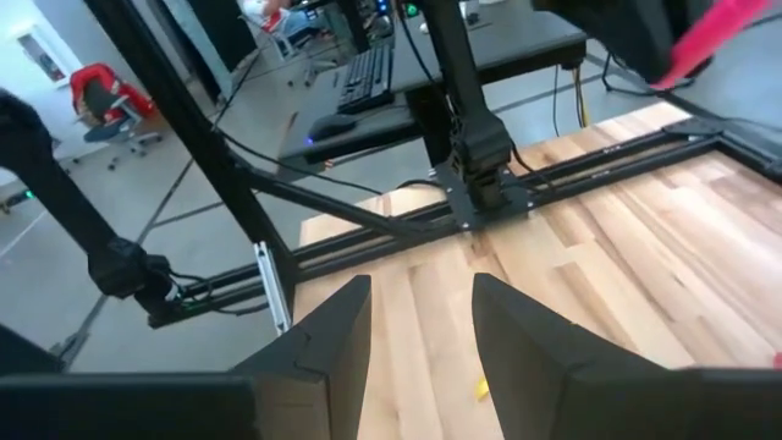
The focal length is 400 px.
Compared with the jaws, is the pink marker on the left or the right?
Right.

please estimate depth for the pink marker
14.6 cm.

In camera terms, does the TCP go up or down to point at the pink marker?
Up.

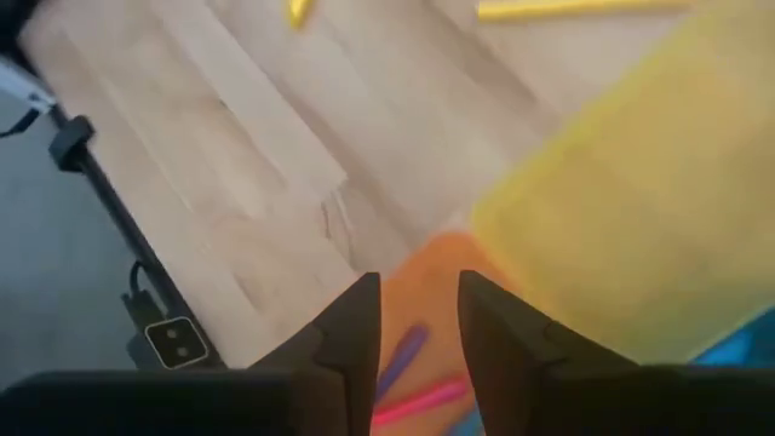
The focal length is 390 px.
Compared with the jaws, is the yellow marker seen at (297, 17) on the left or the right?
Left.

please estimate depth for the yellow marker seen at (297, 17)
33.3 cm.

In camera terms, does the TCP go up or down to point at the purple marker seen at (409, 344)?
Down.

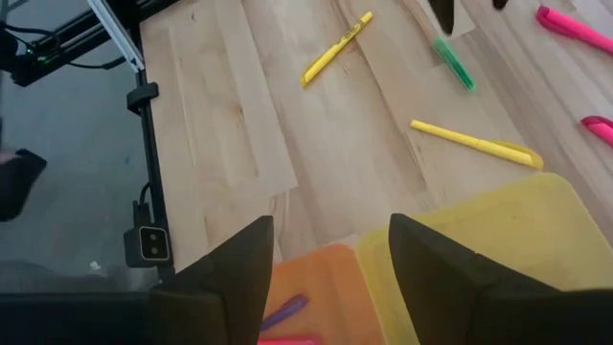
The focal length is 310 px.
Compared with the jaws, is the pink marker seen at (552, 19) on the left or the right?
Right.

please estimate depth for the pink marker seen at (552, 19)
34.8 cm.

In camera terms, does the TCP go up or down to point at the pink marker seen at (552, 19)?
Up.

